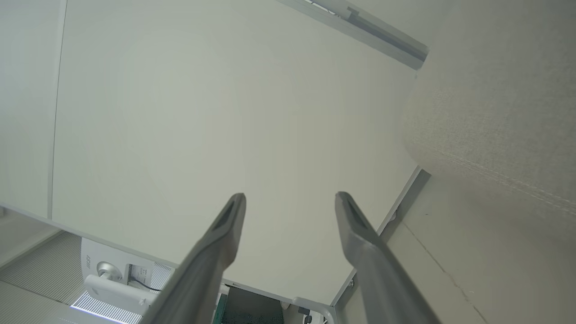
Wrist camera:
the spot at (107, 263) depth estimate = 90.0 centimeters
range the spot at (150, 27) to the spot at (504, 222) = 102.8 centimeters
the spot at (504, 222) camera range = 48.0 centimeters
the spot at (236, 69) camera range = 64.7 centimeters
direct distance the spot at (147, 192)–the spot at (98, 47) = 46.2 centimeters
the spot at (524, 306) distance from viewpoint = 38.6 centimeters
distance camera to the spot at (98, 47) = 62.1 centimeters
the spot at (147, 192) z distance from camera = 74.8 centimeters
